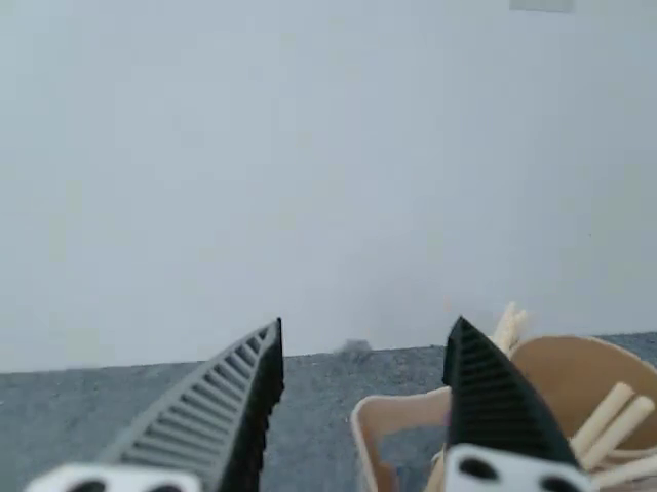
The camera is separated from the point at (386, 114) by 40.2 cm.
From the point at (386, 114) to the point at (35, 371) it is 43.4 cm.
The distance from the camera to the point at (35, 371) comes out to 47.7 cm.
